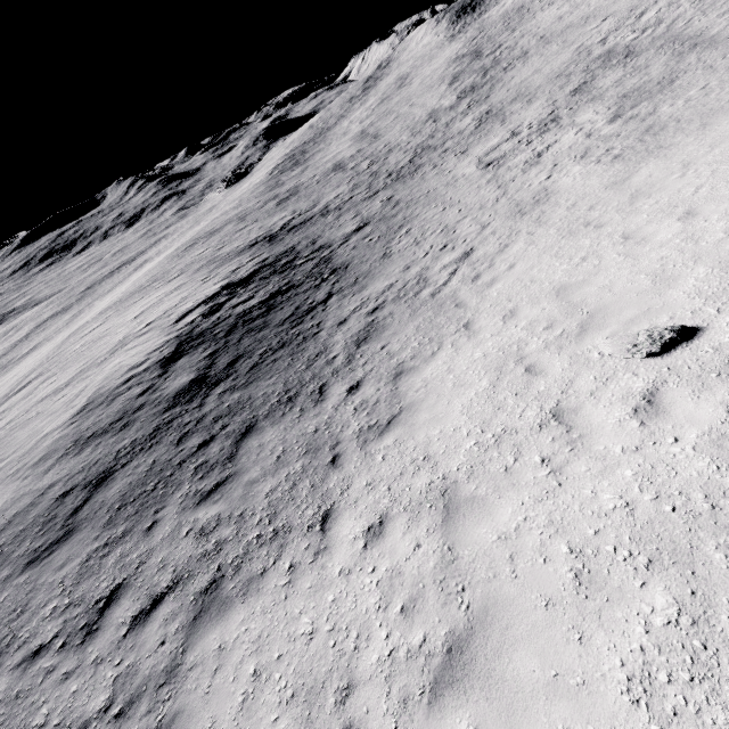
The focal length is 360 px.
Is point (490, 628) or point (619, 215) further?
point (619, 215)

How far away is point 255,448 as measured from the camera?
339 inches

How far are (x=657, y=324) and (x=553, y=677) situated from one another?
538cm

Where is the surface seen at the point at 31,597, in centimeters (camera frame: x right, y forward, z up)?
(-654, 715, -457)

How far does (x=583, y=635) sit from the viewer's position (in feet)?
11.1

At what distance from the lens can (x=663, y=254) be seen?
288 inches

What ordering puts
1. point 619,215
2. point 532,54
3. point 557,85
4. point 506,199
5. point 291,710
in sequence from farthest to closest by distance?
1. point 532,54
2. point 557,85
3. point 506,199
4. point 619,215
5. point 291,710

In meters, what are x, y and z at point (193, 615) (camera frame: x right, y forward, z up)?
(-2.65, 5.64, -3.88)

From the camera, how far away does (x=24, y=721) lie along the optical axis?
5203mm

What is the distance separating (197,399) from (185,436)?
1.80 meters

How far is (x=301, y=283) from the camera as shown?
17562 mm

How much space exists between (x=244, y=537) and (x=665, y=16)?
40.6 metres

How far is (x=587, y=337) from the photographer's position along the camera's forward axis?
6.63m

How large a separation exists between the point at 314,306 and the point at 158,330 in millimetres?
9141

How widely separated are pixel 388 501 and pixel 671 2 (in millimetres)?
41690

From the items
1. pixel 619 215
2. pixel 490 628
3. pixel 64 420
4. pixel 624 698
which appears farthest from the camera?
pixel 64 420

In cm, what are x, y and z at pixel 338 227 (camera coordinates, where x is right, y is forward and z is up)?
(-164, 2333, 878)

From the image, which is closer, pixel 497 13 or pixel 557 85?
pixel 557 85

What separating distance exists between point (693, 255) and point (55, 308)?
298 ft

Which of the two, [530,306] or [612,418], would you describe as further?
[530,306]

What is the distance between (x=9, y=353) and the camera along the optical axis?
175 ft

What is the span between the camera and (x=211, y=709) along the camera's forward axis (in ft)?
14.6

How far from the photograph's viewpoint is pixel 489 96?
34156 millimetres
